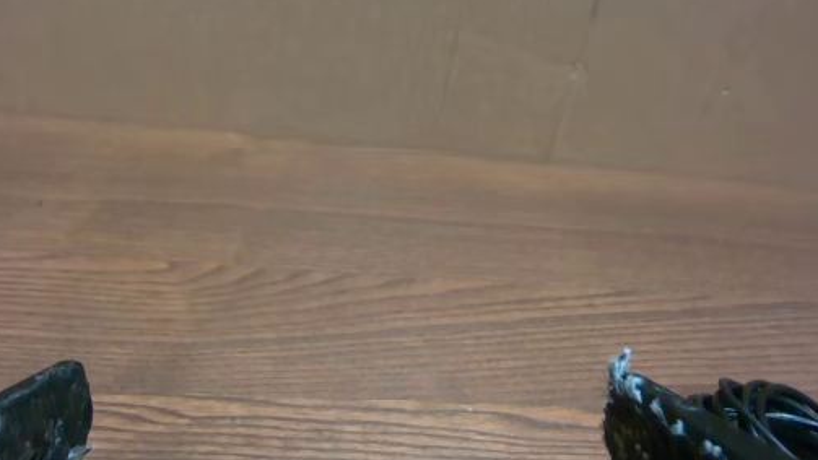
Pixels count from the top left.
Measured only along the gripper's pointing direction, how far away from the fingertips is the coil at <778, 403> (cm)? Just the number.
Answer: 15.3
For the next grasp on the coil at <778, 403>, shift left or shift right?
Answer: right
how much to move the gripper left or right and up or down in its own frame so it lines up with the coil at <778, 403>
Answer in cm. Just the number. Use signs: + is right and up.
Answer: (24.7, -16.5)
